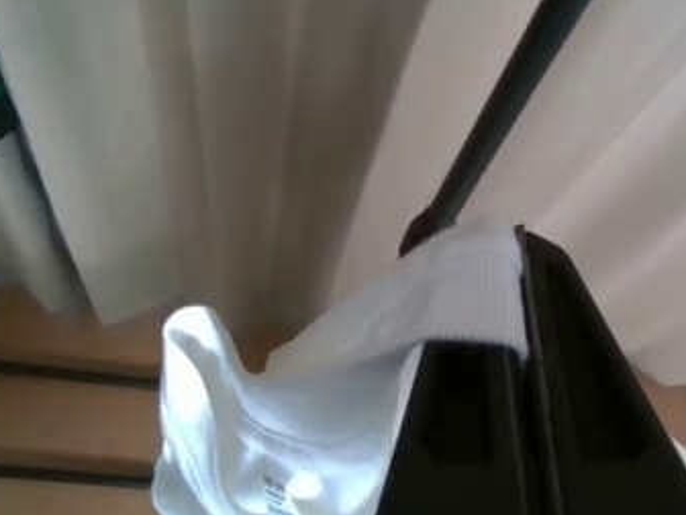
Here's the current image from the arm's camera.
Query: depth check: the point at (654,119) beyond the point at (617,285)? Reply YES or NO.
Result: NO
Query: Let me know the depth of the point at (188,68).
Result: 25.7 in
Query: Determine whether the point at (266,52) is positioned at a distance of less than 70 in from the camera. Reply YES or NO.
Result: YES
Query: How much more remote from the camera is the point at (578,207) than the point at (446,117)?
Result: 4.5 in
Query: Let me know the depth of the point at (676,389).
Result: 54.5 in
